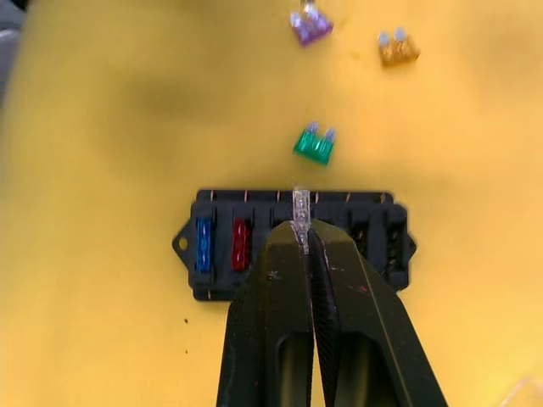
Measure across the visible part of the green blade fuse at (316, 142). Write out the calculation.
True size ~ 1.7 cm
Edges: (300, 136), (333, 149)
Apparent size = sqrt((333 - 300)**2 + (149 - 136)**2) = 35 px
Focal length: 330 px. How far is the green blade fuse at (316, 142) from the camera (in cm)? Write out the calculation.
Distance = focal length * true size / apparent size = 330 * 1.7 / 35 = 16.0 cm
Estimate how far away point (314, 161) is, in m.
0.165
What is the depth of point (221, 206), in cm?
13.4
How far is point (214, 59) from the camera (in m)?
0.167
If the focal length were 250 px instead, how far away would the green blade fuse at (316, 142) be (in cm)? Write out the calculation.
Distance = focal length * true size / apparent size = 250 * 1.7 / 35 = 12.1 cm
